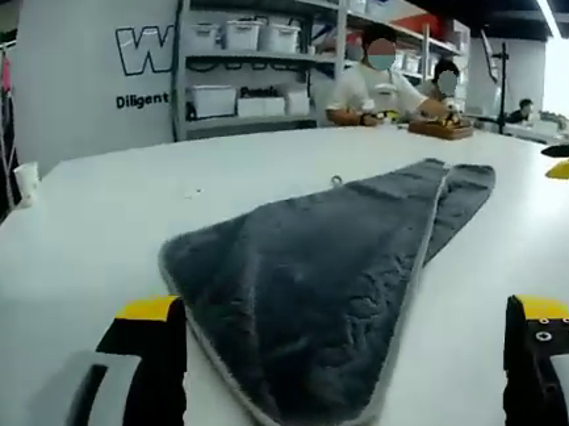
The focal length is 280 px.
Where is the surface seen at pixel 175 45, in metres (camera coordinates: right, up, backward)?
(-1.112, 1.489, -2.135)

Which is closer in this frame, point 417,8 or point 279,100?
point 279,100

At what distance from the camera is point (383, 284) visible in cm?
25.1

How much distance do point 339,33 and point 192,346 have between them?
2.795 m

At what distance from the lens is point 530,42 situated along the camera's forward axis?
126.73 inches

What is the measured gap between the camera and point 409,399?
0.481 ft

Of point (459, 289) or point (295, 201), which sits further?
point (295, 201)

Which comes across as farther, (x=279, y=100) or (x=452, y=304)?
(x=279, y=100)

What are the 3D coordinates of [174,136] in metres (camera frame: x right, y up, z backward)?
(-1.102, 0.699, -2.498)

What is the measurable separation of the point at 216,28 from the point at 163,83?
0.734 metres

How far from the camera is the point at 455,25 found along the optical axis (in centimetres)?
358.5

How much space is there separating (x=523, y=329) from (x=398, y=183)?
0.491 metres

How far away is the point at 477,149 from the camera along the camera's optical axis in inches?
35.83

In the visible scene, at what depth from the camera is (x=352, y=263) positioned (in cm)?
29.1

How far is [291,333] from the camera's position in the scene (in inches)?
8.15

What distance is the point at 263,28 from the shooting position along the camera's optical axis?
6.765ft

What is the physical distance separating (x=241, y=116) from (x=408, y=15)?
3.549 metres
